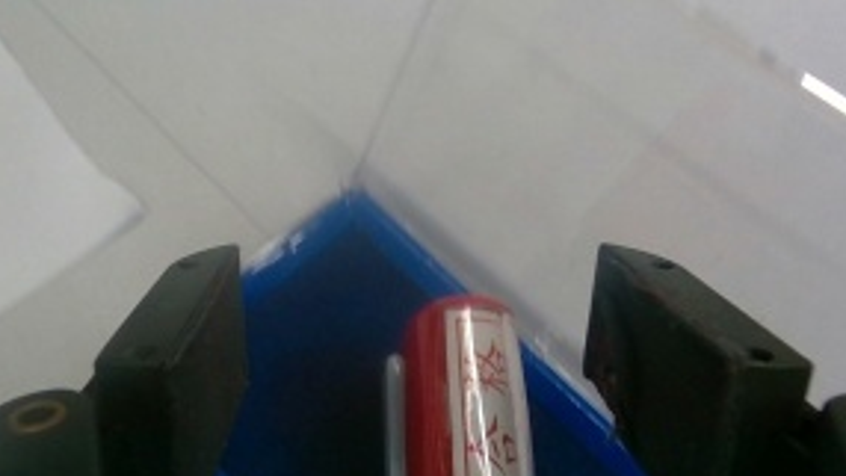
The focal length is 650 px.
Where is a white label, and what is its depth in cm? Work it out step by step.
Pixel: (483, 356)
Opposite edges: (449, 415), (526, 410)
Apparent span = √((526 - 449)² + (415 - 410)²) = 77 px
Real span ≈ 1.5 cm
Depth = focal length · real span / apparent span = 650 · 1.5 / 77 = 12.7 cm
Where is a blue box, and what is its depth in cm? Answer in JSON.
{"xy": [335, 291], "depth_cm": 16.8}
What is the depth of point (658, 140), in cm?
21.1
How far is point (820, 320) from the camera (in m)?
0.184
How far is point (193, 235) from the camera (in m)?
0.191
